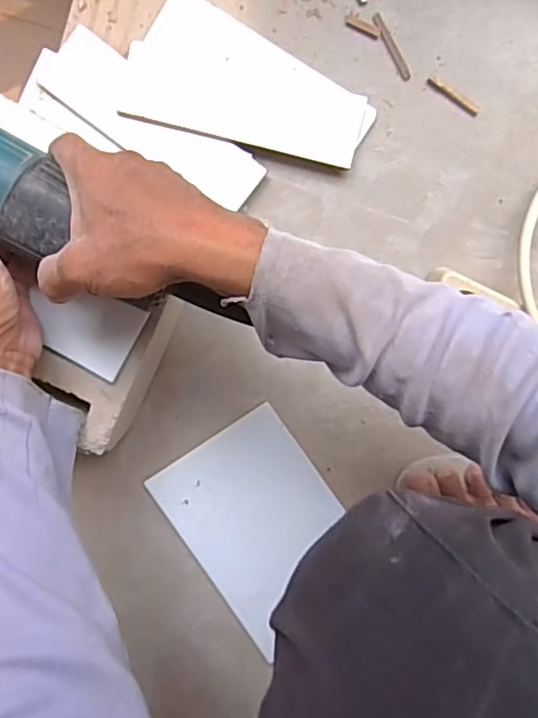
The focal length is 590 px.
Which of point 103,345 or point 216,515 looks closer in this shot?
point 103,345

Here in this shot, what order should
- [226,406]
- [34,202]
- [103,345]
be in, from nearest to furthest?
[34,202]
[103,345]
[226,406]

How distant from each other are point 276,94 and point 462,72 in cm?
15.2

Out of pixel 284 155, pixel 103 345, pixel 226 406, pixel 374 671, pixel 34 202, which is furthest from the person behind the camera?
pixel 226 406

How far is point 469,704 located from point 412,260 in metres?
0.38

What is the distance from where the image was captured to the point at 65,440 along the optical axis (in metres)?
0.41

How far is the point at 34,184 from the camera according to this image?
321 mm

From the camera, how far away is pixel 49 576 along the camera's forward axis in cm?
33.4

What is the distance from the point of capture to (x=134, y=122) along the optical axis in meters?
0.47

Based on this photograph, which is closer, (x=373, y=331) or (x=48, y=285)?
(x=373, y=331)

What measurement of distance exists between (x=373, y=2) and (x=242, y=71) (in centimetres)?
12.0

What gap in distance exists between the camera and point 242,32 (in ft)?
1.49

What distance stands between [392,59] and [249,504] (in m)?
0.40

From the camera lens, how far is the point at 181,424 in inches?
21.33

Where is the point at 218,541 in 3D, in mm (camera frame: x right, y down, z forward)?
(-45, 157, 555)

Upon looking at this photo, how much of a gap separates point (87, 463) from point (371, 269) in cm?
35.2

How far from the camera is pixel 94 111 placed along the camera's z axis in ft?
1.52

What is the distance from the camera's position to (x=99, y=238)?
0.30 meters

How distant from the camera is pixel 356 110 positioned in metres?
0.46

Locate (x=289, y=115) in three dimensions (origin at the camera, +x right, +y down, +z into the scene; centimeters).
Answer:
(1.7, -20.0, 46.2)

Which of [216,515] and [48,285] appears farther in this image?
[216,515]

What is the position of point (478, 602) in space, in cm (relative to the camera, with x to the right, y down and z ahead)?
(5.9, 6.7, 18.1)

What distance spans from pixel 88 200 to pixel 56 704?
0.25 m
